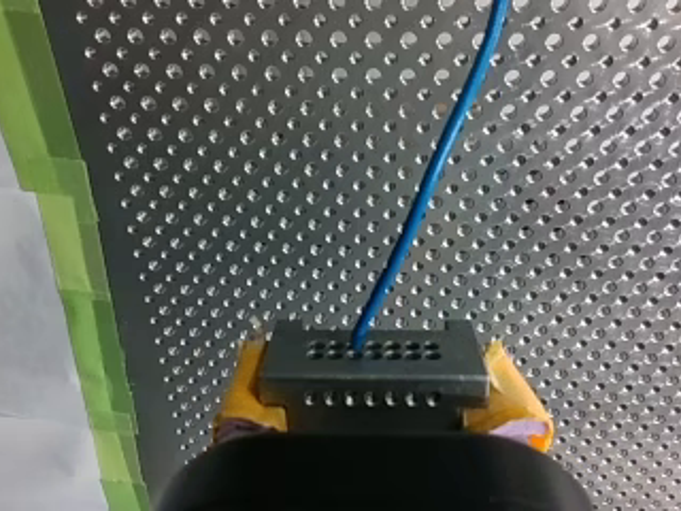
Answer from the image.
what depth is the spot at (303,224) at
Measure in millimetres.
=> The depth of the spot at (303,224) is 437 millimetres.
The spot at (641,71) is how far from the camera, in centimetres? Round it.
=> The depth of the spot at (641,71) is 36 centimetres.
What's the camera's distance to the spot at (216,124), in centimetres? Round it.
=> The spot at (216,124) appears at a camera distance of 41 centimetres.
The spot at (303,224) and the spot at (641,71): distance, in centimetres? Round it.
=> A straight line from the spot at (303,224) to the spot at (641,71) would be 23 centimetres long.
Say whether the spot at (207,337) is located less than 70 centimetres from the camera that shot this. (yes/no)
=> yes
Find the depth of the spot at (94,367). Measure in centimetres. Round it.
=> From the viewpoint of this photo, the spot at (94,367) is 53 centimetres away.
